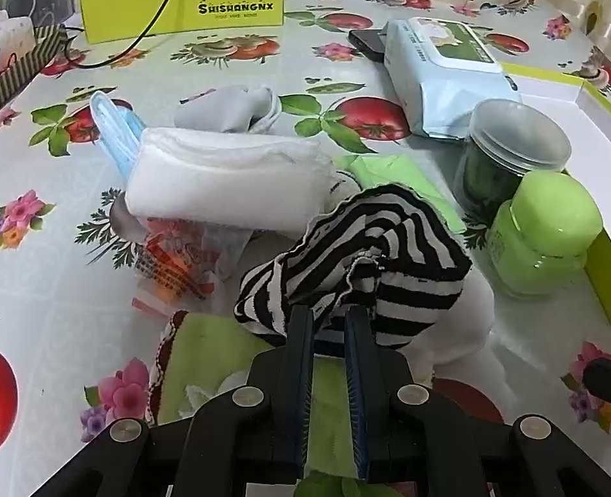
the spot at (34, 272) vs the spot at (454, 150) farther	the spot at (454, 150)
depth difference (the spot at (191, 64) farther than the spot at (221, 222))	19 centimeters
the spot at (177, 284) z distance from camera	19 centimeters
nearest to cam (the spot at (304, 203)|the spot at (319, 326))	the spot at (319, 326)
Euclidean distance the spot at (191, 64) to the spot at (34, 272)	27 centimeters
